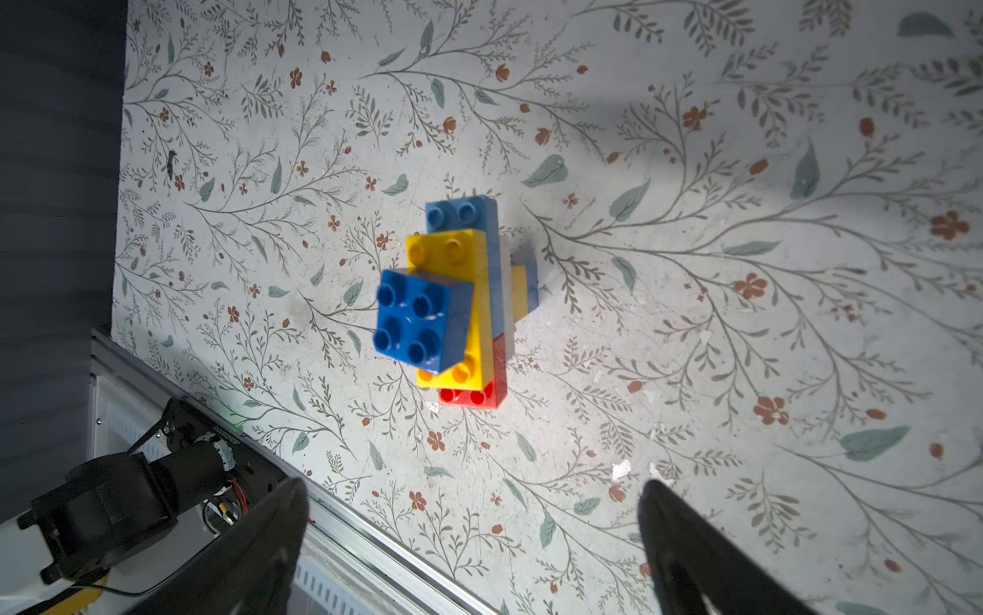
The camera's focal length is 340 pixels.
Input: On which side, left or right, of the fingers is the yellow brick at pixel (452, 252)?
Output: Should be left.
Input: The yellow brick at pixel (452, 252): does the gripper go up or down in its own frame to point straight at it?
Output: The gripper should go up.
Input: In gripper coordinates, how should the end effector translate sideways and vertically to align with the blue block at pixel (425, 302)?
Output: The gripper should go 2.0 cm to the left and 3.2 cm up.
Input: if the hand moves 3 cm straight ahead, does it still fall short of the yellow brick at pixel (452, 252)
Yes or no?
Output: Yes.
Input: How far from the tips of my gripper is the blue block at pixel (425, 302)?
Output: My estimate: 6.1 cm.
